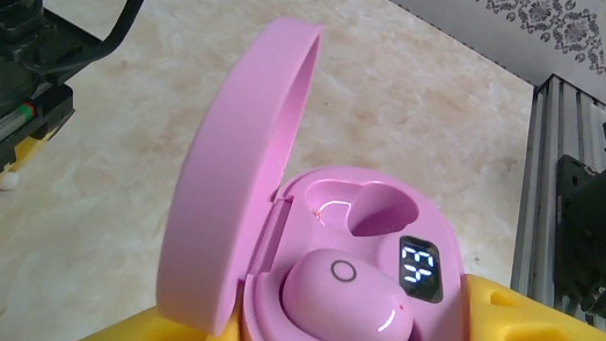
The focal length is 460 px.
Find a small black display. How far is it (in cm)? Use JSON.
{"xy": [418, 266], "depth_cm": 8.5}
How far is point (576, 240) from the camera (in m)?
0.425
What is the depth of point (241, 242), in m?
0.064
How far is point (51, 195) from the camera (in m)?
0.271
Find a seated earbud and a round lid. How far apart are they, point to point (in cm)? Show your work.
Seated earbud: pixel (343, 303), depth ≈ 6.6 cm
Round lid: pixel (239, 193), depth ≈ 6.0 cm
Gap across the image ≈ 2.1 cm
Depth gap = 6.6 − 6.0 = 0.6 cm
Total distance = √(gap across the image² + depth gap²) = √(2.1² + 0.6²) = 2.2 cm
